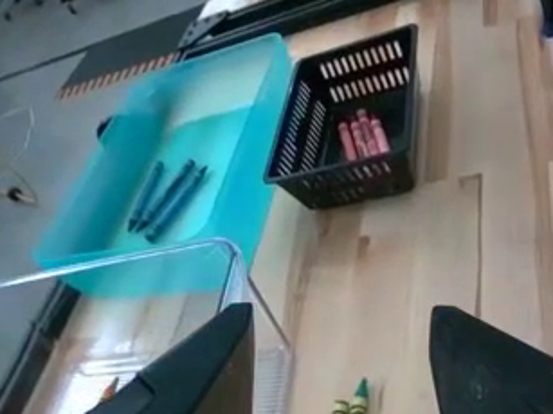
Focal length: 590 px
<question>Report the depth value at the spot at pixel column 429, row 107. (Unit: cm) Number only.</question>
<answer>48.8</answer>
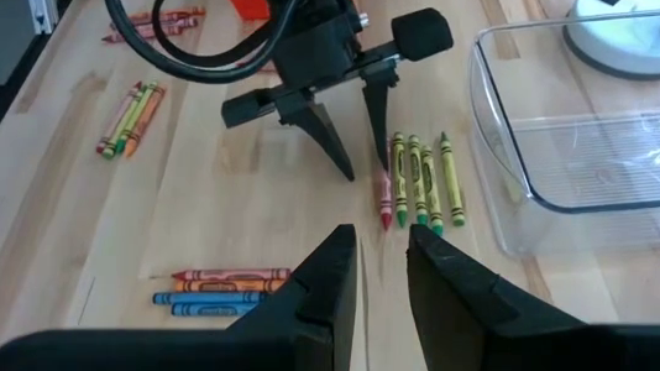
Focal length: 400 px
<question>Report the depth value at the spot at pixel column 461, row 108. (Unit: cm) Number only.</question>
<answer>37.8</answer>
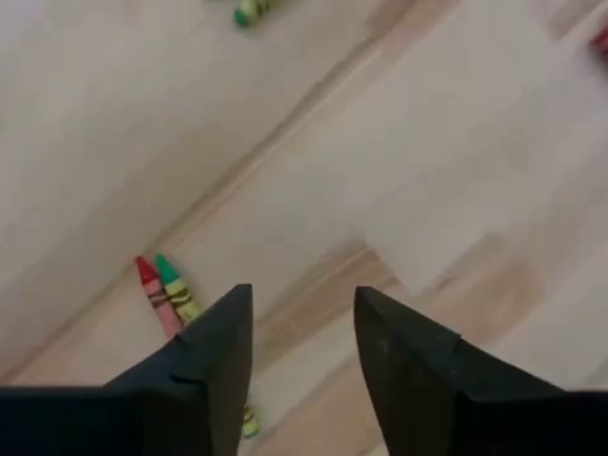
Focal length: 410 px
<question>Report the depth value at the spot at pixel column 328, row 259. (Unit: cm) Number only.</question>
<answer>19.0</answer>
